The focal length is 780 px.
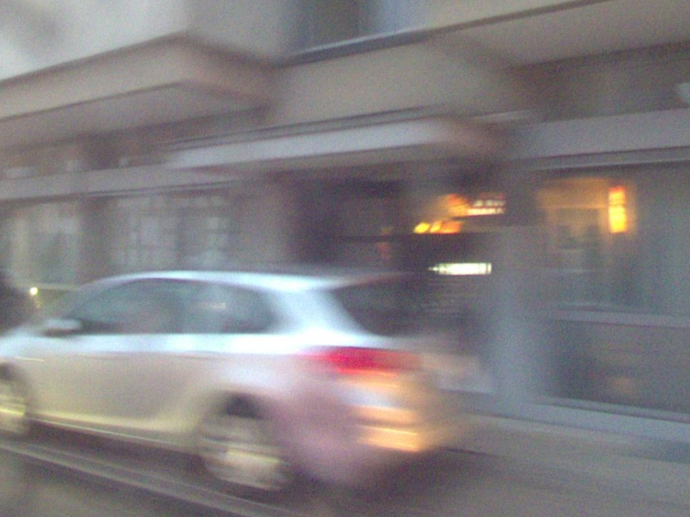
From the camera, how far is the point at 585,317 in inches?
287

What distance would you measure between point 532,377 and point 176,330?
138 inches

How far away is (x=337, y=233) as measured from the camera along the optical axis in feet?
31.0

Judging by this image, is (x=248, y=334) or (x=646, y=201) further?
(x=646, y=201)

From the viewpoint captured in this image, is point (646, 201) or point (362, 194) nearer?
point (646, 201)

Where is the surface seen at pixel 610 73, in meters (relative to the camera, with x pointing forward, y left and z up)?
(7.30, -2.24, 1.57)

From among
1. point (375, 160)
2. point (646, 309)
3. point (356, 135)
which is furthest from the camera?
point (375, 160)

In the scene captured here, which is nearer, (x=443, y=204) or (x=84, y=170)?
(x=443, y=204)

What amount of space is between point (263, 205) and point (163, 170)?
152 centimetres

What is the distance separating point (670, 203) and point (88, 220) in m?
7.18

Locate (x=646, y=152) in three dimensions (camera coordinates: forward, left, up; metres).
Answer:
(6.84, -2.36, 0.84)

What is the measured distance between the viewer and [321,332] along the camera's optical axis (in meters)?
4.94

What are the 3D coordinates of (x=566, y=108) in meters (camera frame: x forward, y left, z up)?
(7.42, -1.91, 1.30)

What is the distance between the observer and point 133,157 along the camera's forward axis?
426 inches

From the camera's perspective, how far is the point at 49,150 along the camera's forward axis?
472 inches

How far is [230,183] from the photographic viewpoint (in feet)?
29.7

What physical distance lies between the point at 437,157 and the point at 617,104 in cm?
157

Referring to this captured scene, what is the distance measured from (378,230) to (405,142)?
289 centimetres

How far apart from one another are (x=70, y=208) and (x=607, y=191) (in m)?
7.87

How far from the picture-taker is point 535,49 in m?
7.17

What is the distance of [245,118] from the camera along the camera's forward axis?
9614 mm

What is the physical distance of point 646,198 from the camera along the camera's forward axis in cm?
706

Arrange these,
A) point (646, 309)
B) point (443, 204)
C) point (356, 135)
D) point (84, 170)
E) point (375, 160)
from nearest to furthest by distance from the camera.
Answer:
point (356, 135)
point (646, 309)
point (375, 160)
point (443, 204)
point (84, 170)
